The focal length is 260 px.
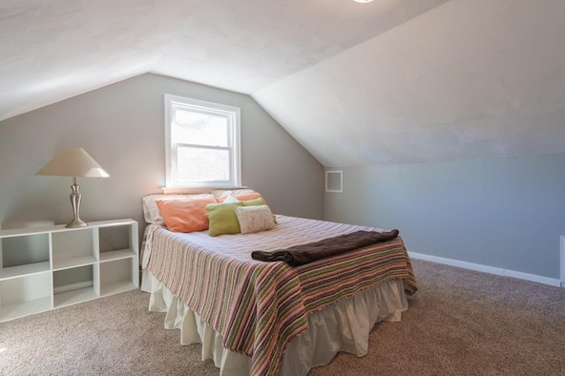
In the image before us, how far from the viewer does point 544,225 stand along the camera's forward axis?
272 centimetres

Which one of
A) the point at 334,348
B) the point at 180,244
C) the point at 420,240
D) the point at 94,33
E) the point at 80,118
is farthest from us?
the point at 420,240

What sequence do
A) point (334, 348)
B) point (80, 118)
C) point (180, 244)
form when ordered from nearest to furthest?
point (334, 348), point (180, 244), point (80, 118)

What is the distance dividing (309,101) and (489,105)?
1.88 meters

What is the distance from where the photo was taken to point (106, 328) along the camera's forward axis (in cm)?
196

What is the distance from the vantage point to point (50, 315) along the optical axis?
2137 mm

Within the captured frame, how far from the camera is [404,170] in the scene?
3.76 m

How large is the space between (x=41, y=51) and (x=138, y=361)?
1801 mm

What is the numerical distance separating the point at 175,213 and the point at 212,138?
4.47 feet

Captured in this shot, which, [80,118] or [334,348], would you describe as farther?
[80,118]

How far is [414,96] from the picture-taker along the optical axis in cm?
265

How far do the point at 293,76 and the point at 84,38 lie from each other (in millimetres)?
2183

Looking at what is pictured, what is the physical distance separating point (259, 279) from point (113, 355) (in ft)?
3.82

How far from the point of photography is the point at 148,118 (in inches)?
117

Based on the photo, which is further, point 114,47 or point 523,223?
point 523,223

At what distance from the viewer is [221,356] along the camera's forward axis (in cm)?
151

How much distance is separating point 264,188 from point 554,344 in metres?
3.25

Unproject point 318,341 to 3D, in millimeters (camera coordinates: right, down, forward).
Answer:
(218, 933, 1591)

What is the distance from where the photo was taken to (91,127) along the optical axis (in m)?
2.62

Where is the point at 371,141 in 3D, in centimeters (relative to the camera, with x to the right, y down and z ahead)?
(124, -64, 359)

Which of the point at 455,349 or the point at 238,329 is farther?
the point at 455,349

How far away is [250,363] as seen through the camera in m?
1.44

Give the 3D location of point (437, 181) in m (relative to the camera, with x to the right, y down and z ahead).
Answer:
(2.07, -0.08, 3.46)
